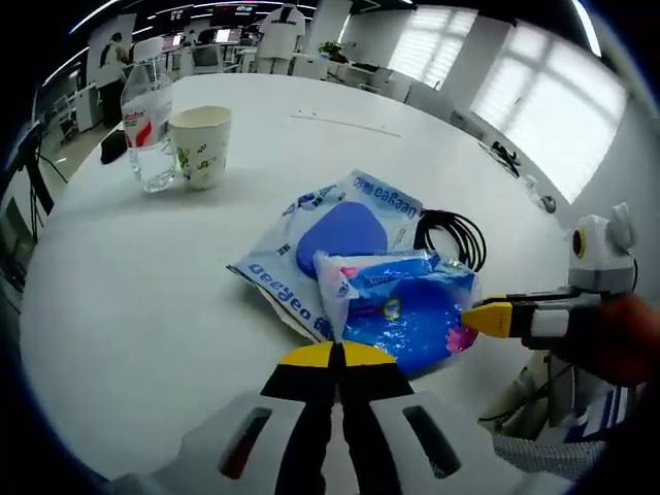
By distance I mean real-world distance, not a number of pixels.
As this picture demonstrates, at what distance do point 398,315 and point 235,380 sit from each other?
0.408 feet

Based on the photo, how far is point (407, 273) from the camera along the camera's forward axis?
15.7 cm

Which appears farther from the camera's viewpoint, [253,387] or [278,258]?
[278,258]

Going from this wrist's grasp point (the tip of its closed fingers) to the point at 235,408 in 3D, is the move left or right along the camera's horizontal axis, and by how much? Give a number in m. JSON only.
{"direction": "left", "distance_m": 0.030}

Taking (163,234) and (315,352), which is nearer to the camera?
(315,352)

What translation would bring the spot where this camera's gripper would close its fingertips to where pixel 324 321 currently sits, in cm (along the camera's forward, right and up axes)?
(3.0, -0.7, -0.5)

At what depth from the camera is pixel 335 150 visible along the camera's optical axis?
1.130 ft

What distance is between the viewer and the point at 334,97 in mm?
609

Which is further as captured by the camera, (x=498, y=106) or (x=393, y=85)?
(x=393, y=85)

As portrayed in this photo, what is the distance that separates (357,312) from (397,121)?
70.7cm

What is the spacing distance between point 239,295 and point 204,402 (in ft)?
0.297

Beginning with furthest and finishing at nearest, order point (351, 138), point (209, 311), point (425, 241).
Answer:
point (351, 138) → point (425, 241) → point (209, 311)

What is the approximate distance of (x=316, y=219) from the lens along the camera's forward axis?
8.71 inches

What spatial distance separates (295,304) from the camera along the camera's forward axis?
14.9 cm

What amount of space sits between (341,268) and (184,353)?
0.136m

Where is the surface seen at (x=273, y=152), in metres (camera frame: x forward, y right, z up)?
(0.291, -0.093, 0.138)

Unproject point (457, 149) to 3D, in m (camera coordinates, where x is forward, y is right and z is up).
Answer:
(0.692, 0.466, 0.376)

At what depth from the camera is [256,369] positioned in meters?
0.127

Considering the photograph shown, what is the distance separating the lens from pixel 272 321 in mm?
153

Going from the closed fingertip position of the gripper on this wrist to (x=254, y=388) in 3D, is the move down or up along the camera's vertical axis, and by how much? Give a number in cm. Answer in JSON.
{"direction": "down", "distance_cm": 4.7}

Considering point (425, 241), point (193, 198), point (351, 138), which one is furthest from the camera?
point (351, 138)

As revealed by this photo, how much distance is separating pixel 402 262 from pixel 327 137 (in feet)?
0.995

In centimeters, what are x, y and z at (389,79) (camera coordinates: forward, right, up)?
(248.2, 77.7, 246.8)

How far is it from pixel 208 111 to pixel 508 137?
111.56 inches

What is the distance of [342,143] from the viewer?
1.215ft

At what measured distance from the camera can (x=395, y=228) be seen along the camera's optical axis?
244mm

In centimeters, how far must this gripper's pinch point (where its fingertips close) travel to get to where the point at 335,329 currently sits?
0.4
